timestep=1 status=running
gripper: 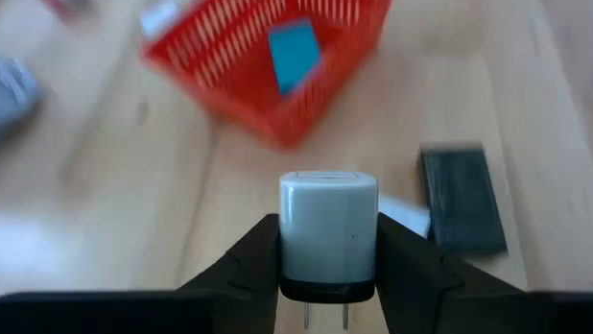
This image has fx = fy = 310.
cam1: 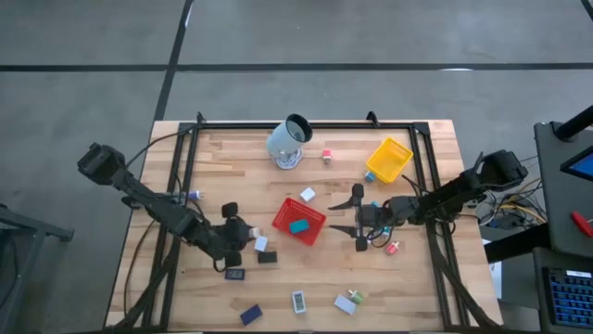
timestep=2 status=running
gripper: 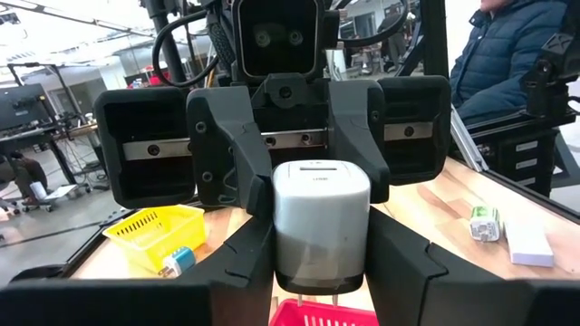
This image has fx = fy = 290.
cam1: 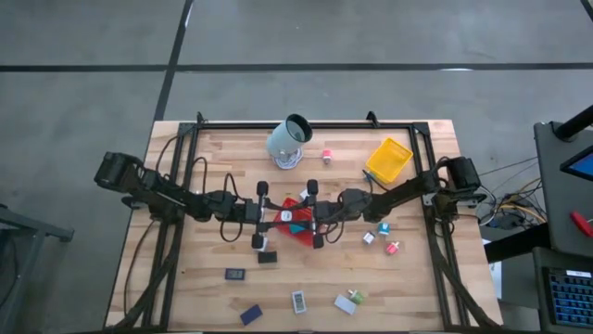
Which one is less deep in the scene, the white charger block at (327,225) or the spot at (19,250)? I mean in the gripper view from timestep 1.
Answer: white charger block at (327,225)
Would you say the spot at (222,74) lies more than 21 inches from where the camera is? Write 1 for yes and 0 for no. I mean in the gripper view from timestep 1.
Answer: 0
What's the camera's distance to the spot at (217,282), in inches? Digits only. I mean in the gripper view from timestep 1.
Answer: 2.4
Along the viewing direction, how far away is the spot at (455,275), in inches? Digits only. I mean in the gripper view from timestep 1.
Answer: 2.5
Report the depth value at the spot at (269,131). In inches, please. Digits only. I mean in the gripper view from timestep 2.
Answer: 6.5
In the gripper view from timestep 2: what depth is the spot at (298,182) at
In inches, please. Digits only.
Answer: 3.3
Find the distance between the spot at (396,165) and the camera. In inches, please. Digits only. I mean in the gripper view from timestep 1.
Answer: 7.8
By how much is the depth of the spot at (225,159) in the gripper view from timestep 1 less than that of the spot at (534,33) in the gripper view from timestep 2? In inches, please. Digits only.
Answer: 26.5
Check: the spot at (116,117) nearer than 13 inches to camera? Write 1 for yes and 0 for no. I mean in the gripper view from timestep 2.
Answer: 1
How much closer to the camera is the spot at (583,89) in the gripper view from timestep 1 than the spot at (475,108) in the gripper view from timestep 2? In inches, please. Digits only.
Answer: 26.6
